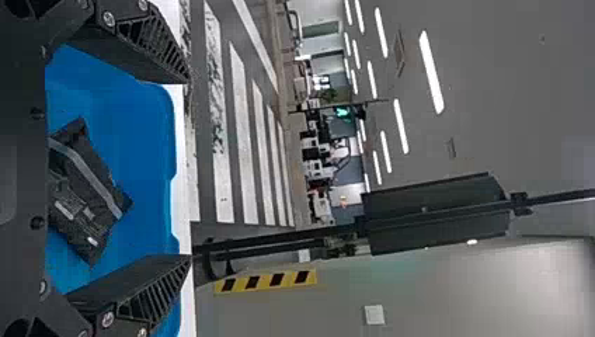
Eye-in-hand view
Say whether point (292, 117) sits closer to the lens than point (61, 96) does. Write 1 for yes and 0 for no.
0

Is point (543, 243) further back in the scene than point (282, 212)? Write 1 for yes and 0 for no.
0

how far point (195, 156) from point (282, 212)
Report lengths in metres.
3.45 meters

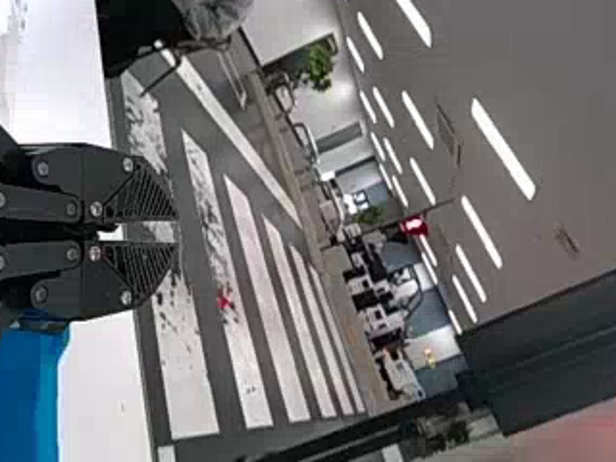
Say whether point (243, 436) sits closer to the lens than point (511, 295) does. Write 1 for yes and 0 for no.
1

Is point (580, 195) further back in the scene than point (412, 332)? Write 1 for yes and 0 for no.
0

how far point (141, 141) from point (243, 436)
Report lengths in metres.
1.80 meters

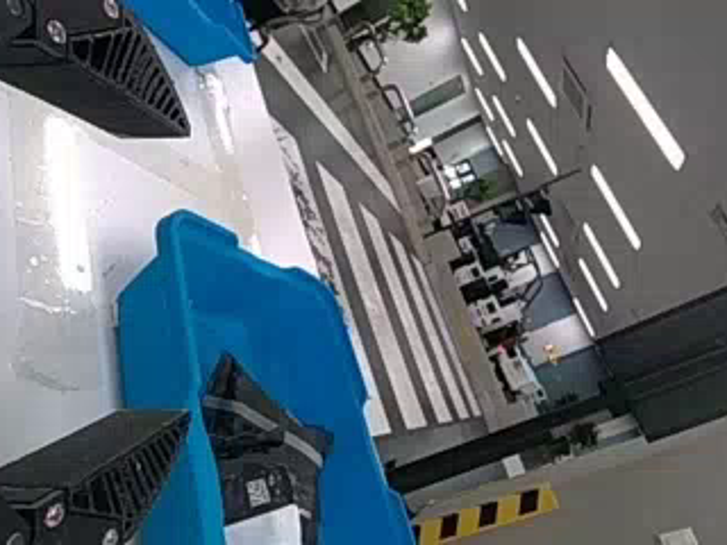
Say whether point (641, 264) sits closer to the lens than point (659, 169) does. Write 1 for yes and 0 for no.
0

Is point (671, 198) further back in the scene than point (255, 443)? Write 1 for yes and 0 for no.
1

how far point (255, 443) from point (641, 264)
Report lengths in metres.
7.09 meters

